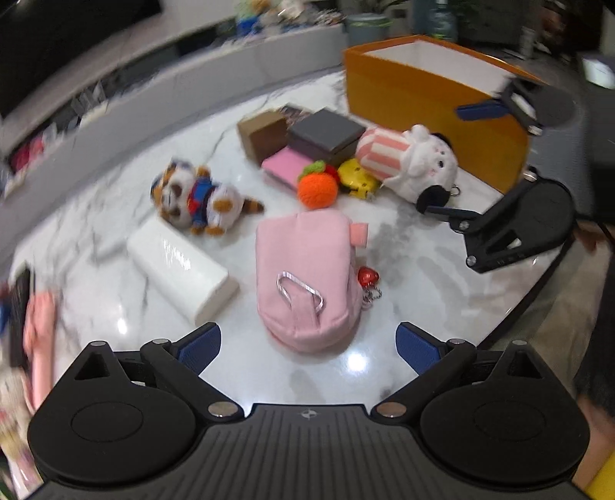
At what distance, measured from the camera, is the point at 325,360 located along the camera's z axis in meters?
0.241

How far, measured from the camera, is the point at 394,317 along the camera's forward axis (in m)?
0.255

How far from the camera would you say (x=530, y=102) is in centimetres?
15.9

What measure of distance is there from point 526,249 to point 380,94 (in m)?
0.322

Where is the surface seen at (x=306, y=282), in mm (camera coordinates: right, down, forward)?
(-2, 21, 236)

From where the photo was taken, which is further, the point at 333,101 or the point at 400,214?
the point at 333,101

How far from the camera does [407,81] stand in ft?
1.024

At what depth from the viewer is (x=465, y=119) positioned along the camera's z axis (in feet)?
0.760

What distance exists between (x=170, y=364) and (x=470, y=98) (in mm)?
364

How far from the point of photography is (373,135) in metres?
0.279

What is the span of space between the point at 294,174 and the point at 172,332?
22.9 cm

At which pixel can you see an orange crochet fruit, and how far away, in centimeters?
(316,190), 30.1 centimeters

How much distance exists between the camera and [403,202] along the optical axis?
0.328 metres

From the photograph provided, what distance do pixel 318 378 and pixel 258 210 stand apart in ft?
0.664

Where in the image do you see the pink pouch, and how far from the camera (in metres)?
(305, 277), 0.240 metres

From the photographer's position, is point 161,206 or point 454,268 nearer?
point 454,268

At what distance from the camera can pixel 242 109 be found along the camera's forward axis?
1.661 ft

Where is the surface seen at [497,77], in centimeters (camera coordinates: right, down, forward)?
(33.3, -31.6, 35.1)

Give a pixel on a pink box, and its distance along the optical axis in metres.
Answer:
(286,167), 0.347 metres

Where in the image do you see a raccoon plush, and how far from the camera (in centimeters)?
[196,200], 30.4 centimeters

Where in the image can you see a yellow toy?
[359, 178]

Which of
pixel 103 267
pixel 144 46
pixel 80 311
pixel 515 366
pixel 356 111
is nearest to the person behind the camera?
pixel 515 366

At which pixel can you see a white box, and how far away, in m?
[180,269], 0.274 m
